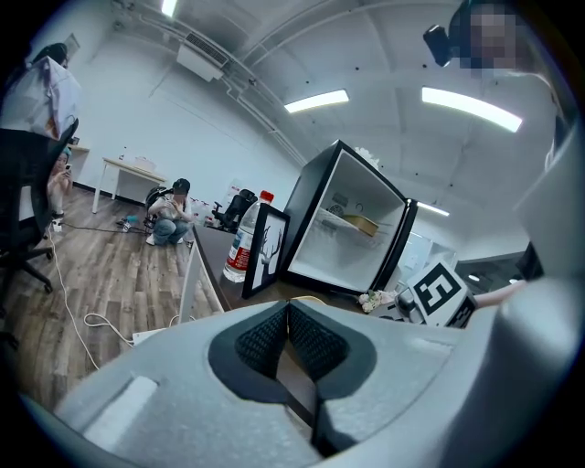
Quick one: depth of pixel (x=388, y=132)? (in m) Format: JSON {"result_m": 2.40}
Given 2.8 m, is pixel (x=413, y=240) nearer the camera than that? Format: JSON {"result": false}
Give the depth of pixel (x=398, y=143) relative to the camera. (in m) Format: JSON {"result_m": 2.51}
